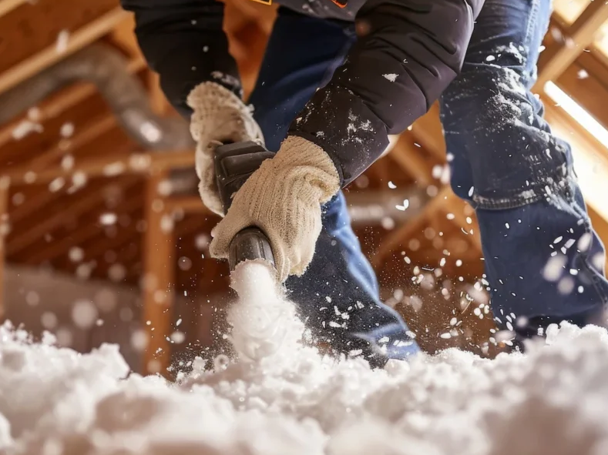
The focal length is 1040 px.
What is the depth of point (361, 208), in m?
3.13
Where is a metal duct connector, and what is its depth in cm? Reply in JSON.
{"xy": [110, 89], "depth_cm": 298.1}
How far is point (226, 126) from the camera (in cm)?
147.4
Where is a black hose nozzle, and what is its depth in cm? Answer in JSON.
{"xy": [229, 185], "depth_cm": 137.4}
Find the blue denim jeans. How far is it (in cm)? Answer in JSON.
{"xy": [337, 247], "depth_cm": 153.6}
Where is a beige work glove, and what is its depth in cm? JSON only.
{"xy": [282, 205], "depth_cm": 126.5}
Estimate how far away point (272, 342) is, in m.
1.19
